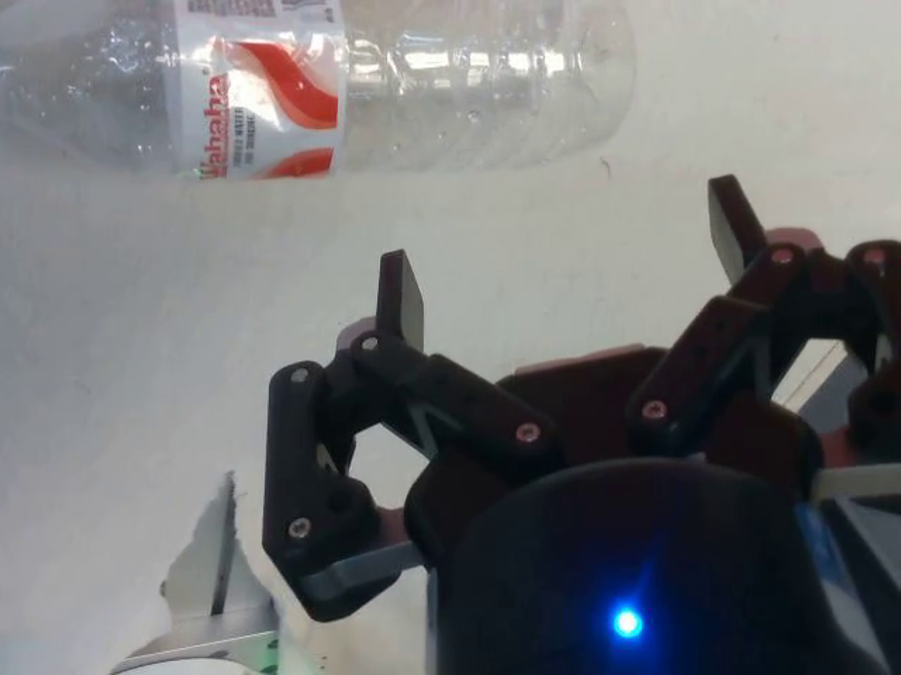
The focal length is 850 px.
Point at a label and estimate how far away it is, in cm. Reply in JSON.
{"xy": [265, 100], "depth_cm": 25.3}
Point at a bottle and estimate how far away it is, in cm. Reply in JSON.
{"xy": [465, 85], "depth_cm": 27.5}
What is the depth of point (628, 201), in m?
0.425
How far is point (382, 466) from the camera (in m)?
0.523
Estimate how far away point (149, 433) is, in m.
0.433
